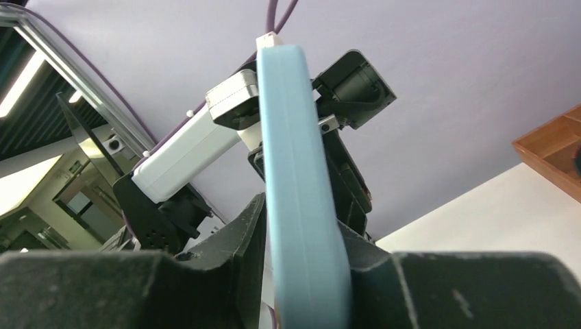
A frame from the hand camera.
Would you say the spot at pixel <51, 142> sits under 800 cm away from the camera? Yes.
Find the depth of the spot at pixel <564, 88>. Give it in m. 0.559 m.
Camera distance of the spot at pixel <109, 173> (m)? 0.633 m.
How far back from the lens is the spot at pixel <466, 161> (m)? 0.643 m.
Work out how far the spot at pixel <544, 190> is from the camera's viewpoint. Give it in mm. 487 mm.
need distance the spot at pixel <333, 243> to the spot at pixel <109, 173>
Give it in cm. 69.3 cm.
